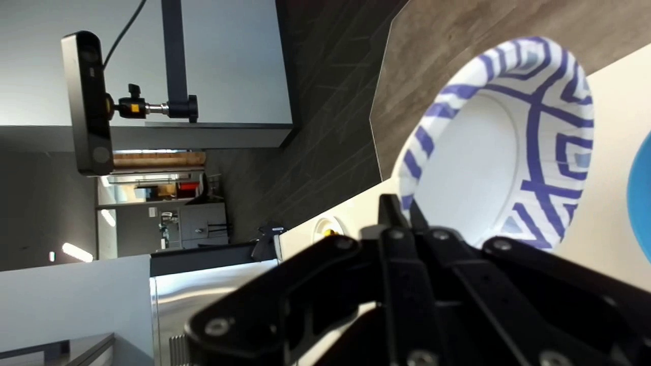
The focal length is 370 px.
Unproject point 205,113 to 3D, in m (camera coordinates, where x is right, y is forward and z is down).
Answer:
(-1.031, 3.119, -0.600)

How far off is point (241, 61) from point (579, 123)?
350.1 centimetres

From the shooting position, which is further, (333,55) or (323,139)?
(323,139)

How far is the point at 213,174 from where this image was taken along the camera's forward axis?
6637mm

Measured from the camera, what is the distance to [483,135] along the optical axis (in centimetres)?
20.0

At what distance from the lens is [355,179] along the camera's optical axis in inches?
106.83

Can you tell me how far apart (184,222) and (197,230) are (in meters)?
0.227

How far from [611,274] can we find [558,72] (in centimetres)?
30.6

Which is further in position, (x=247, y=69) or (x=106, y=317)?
(x=247, y=69)

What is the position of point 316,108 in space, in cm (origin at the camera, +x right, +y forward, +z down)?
(-10.6, 327.6, -67.0)

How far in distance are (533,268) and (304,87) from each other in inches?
138.34

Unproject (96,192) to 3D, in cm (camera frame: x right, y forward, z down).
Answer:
(-336.4, 542.2, 11.8)

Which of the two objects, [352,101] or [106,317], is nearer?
[106,317]

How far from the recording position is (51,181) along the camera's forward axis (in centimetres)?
408.1

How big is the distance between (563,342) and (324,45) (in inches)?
126.68

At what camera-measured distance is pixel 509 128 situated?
203mm

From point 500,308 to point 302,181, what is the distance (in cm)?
359.5

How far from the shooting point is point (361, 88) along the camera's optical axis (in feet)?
8.467

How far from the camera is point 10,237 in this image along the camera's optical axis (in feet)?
10.737

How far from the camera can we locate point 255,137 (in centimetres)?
354.6

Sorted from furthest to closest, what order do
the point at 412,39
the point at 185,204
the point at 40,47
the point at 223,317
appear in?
the point at 185,204 → the point at 40,47 → the point at 412,39 → the point at 223,317

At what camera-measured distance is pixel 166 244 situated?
5.747 metres

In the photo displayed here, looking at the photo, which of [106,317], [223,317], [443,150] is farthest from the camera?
[106,317]
